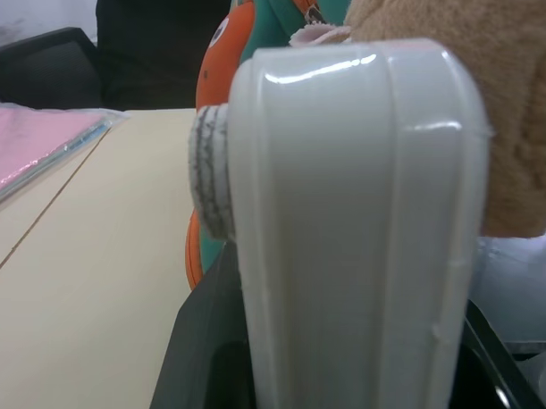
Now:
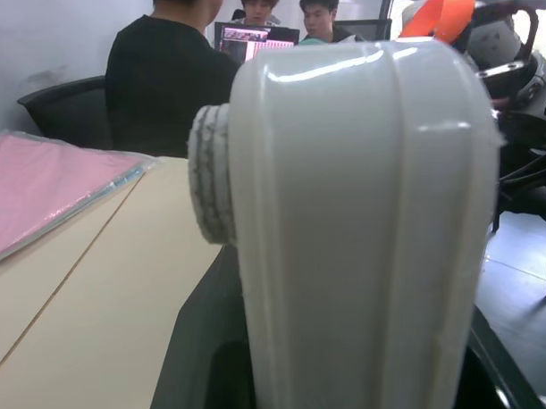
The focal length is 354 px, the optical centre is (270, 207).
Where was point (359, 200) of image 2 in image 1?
moved
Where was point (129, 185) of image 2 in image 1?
[88, 145]
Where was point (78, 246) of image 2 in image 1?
[26, 221]
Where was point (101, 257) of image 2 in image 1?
[52, 232]
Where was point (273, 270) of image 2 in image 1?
moved
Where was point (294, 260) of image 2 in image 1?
moved
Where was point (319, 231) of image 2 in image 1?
moved
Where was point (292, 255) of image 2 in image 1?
moved
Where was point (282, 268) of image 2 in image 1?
moved
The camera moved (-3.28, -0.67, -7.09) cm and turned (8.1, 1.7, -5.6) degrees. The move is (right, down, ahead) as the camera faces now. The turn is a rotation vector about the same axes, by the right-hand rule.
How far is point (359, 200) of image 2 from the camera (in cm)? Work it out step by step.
Same point in image 1: it moved, so can't triangulate
Depth by eye ≈ 5.8 cm
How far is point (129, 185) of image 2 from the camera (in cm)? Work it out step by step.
Same point in image 1: (88, 145)
Lens distortion: small
With the camera's turn undone = (88, 145) rotated by (-8.1, -1.7, 5.6) degrees = (82, 177)
Disparity in x = 82 − 129 = -47 px
Pixels from centre = 82 − 270 = -188 px
Depth = (focal length × move right − pixels from centre × move ahead) ÷ disparity = (354 × (-3.28) − (-188) × (-7.09)) ÷ (-47) = (-1161.12 − 1332.92) ÷ (-47) = -2494.04 ÷ (-47) = 53.1 cm
